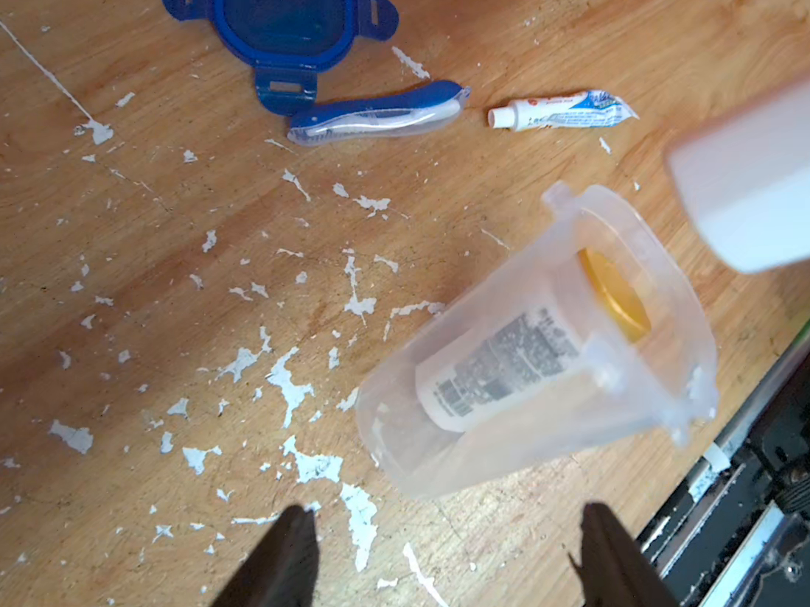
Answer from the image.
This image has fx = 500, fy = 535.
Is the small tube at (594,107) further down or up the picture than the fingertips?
up
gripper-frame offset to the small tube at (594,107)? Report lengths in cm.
9.6 cm right, then 1.9 cm up, then 26.6 cm forward
